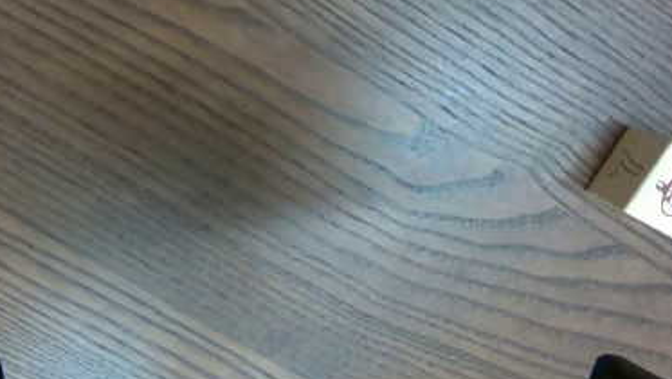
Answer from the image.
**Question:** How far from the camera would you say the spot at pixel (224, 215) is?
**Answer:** 0.239 m

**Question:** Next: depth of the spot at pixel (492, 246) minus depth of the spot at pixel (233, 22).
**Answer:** 0.034 m

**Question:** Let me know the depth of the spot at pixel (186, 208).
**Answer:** 0.236 m

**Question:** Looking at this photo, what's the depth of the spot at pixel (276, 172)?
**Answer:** 0.236 m

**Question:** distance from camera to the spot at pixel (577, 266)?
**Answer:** 0.260 m

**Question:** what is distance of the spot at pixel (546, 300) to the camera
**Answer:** 0.262 m

